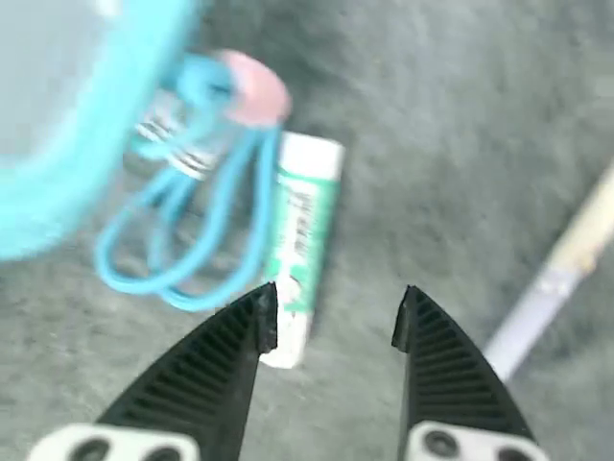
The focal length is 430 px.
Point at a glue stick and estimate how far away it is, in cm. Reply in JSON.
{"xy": [310, 160], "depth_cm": 14.3}
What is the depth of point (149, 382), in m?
0.088
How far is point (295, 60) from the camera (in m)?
0.149
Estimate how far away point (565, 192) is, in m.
0.163
